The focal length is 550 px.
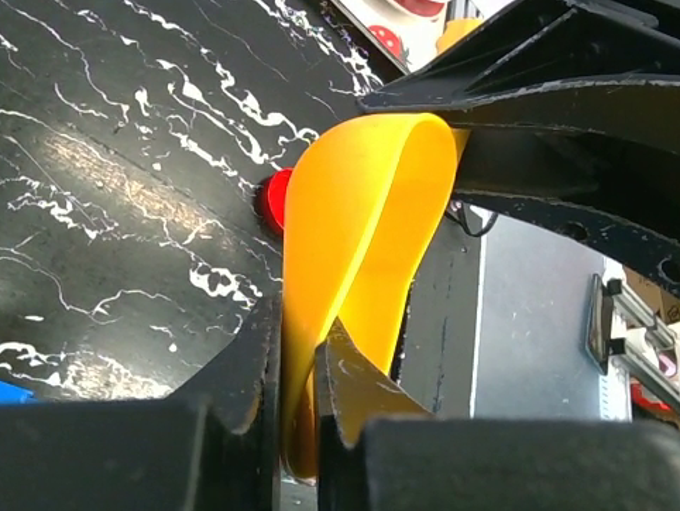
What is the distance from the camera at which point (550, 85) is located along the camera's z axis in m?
0.168

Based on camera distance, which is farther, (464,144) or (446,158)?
(464,144)

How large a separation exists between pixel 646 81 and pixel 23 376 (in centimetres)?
33.8

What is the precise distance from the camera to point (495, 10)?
87.4 cm

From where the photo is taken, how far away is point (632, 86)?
154 mm

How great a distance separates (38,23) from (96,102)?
6.4cm

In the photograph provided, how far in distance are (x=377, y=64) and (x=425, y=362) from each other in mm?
347

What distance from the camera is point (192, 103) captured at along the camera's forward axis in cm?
44.7

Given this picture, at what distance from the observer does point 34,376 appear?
0.320 m

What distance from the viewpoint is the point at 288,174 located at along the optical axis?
19.68 inches

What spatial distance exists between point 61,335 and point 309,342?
28.5cm

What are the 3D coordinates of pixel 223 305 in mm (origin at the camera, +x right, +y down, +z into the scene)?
(-91, 39, 426)

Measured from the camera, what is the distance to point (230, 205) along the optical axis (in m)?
0.452

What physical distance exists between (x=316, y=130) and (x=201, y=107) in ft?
0.437

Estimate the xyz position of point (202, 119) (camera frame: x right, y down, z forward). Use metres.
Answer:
(-0.115, -0.113, 0.450)

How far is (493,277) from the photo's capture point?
2.372 ft

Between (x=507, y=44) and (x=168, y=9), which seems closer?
(x=507, y=44)

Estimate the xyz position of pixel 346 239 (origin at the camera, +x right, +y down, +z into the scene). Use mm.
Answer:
(1, -4, 121)

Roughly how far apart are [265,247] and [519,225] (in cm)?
46.9

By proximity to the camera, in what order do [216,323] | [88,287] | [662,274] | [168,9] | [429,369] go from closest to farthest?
[662,274] < [88,287] < [216,323] < [168,9] < [429,369]

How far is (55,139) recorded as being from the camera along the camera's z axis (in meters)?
0.359

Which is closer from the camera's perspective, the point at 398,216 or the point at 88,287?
the point at 398,216

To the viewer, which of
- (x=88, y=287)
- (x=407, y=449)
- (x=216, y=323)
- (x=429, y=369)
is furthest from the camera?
(x=429, y=369)
